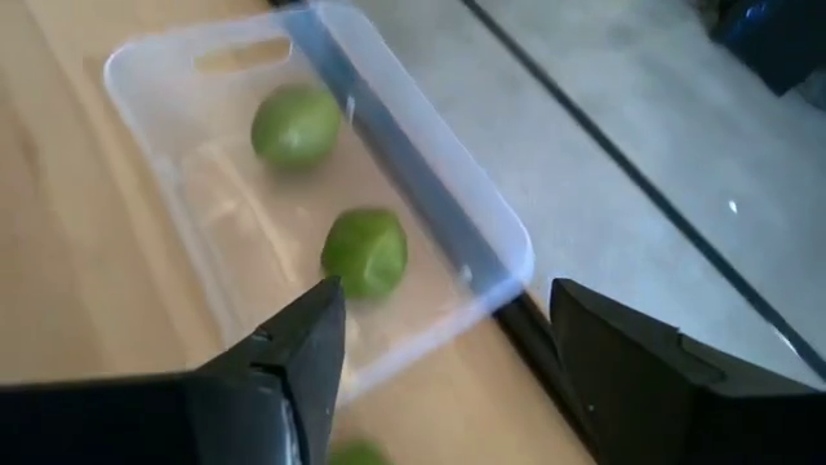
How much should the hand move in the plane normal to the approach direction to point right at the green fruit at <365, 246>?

left 3.6 centimeters, down 2.9 centimeters

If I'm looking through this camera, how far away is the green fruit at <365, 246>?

22.4 centimeters

